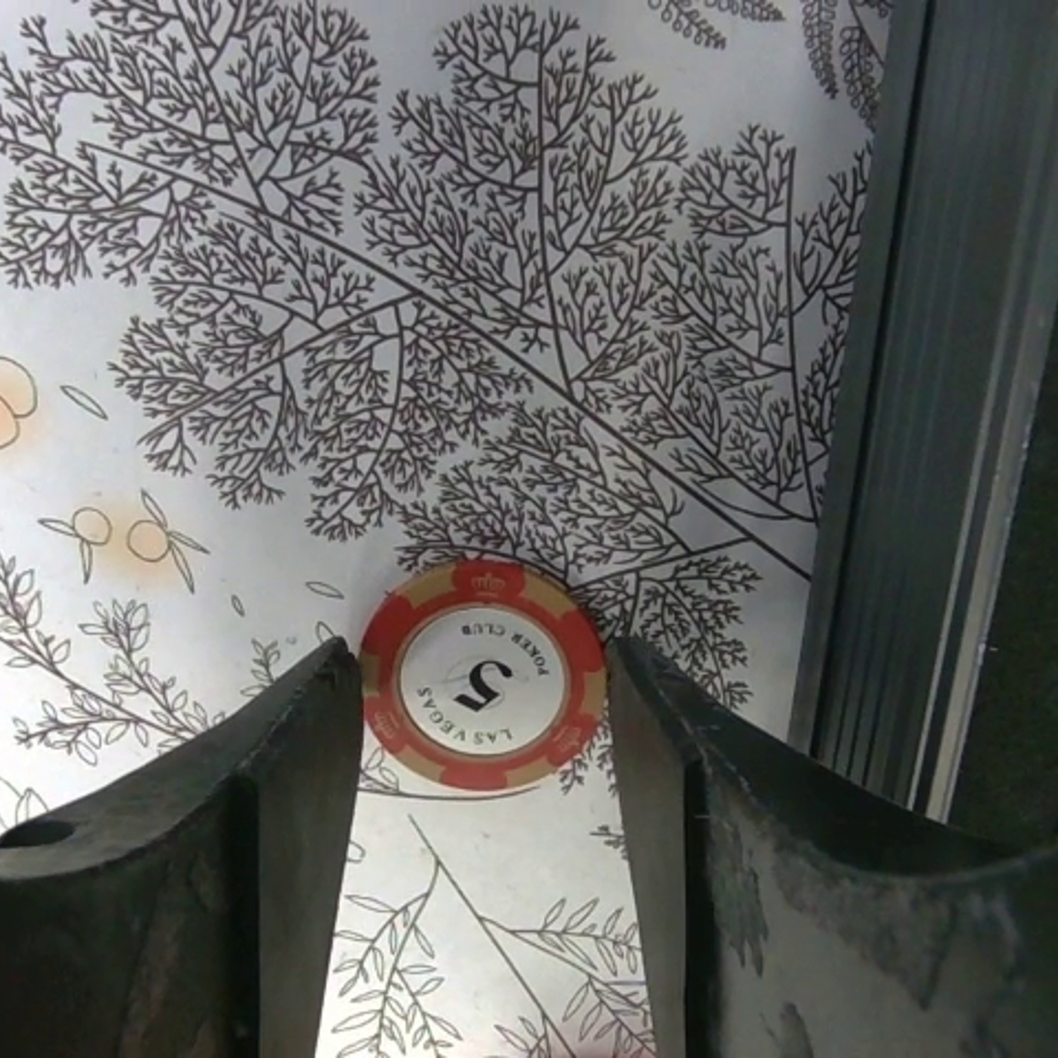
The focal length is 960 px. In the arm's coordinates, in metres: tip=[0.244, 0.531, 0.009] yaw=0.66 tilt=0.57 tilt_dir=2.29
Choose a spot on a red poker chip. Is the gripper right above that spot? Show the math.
Red poker chip: pixel (483, 699)
Spot straight below the gripper: (484, 654)
Error right in the picture ≈ 0.000 m
Error up in the picture ≈ -0.008 m
Picture right, in the arm's axes = (cos(yaw), sin(yaw)) = (cos(0.66), sin(0.66)) = (0.790, 0.613)
Picture up, in the arm's axes = (-sin(yaw), cos(yaw)) = (-0.613, 0.790)
Move = error right × picture right + error up × picture up = 0.000 × (0.790, 0.613) + (-0.008) × (-0.613, 0.790) = (0.005, -0.006) m
Goal = tip + move = (0.244, 0.531) + (0.005, -0.006) = (0.249, 0.525) m
Length of the move = √(0.005² + (-0.006)²) = 0.008 m
Lined up (within 0.02 m)? 0.008 < 0.02, so yes
